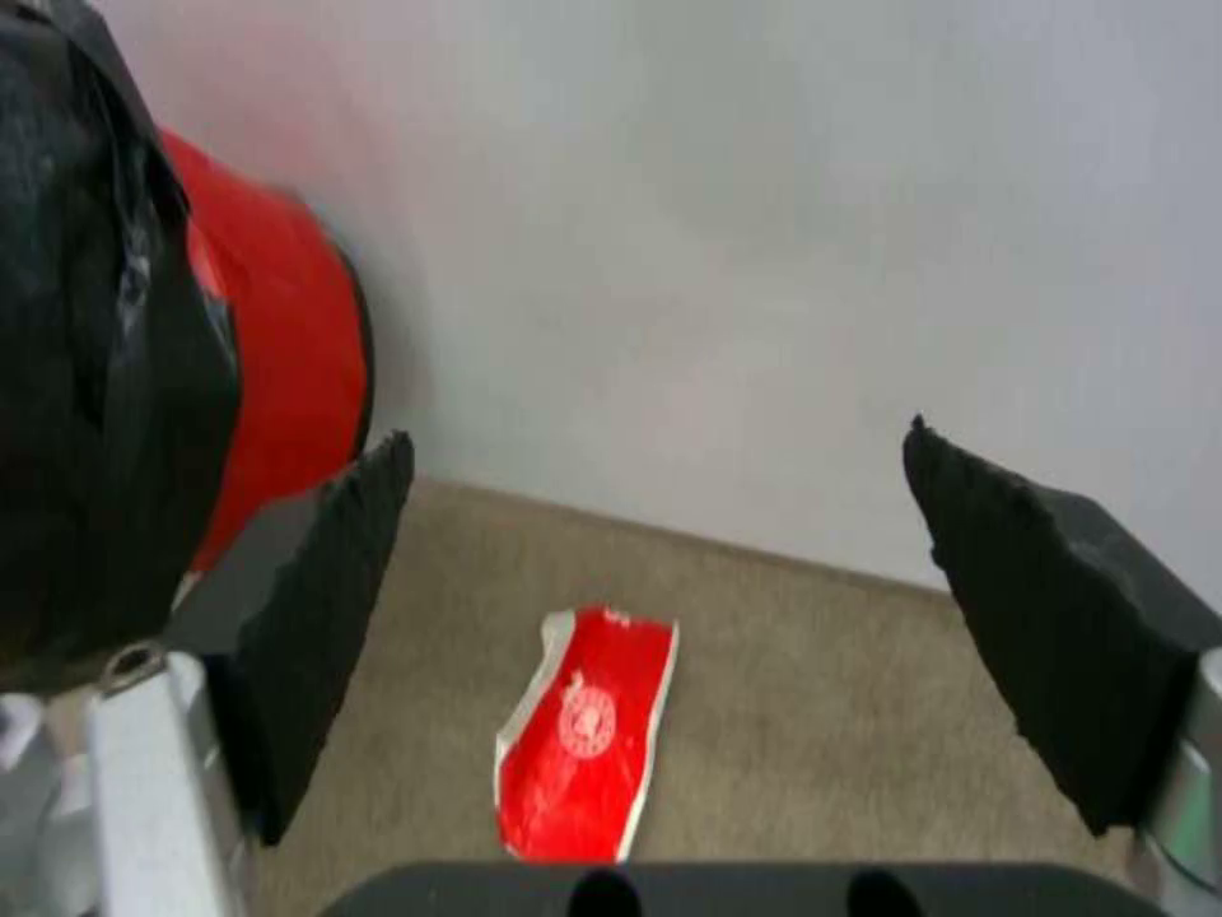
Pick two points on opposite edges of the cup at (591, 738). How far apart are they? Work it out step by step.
Actual size: about 10.3 cm
Edge pixels: (506, 720), (655, 752)
Size in pixels = sqrt((655 - 506)^2 + (752 - 720)^2) = 152 px
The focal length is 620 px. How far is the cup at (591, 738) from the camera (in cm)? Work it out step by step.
Distance from the camera = focal length * actual size / size in pixels = 620 * 10.3 / 152 = 42.0 cm
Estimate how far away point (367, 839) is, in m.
0.43
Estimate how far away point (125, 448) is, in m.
0.24
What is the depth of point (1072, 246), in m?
0.30
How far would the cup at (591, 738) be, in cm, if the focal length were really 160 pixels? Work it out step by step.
Distance from the camera = focal length * actual size / size in pixels = 160 * 10.3 / 152 = 10.8 cm
